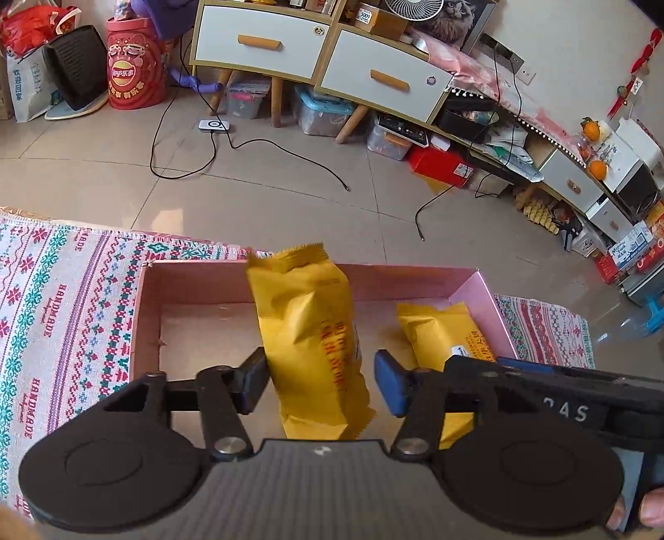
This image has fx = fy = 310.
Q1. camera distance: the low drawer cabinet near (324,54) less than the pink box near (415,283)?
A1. No.

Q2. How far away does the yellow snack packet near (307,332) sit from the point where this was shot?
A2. 12.9 cm.

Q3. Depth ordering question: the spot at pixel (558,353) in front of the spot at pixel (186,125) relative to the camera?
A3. Yes.

